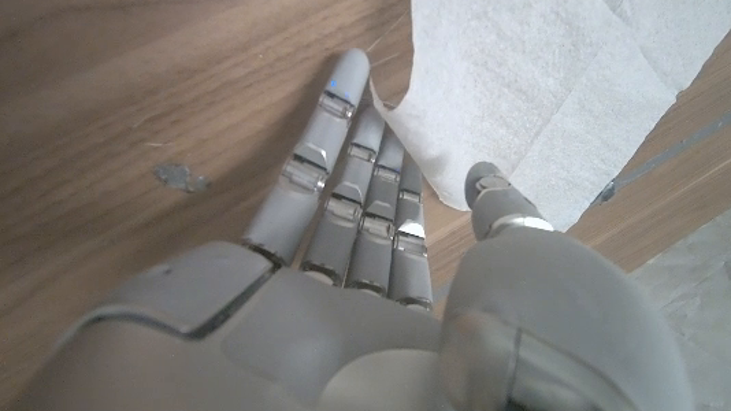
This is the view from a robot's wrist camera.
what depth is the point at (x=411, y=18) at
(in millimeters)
Close to 148 mm.
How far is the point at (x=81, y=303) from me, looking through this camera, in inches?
Close to 6.7 in.
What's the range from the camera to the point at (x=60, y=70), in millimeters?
Around 120 mm.
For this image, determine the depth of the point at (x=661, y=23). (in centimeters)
19.5 cm, roughly.
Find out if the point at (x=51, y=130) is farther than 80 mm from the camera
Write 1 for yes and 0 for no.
1
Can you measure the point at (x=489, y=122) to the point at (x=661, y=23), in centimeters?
I'd say 13.7 cm.
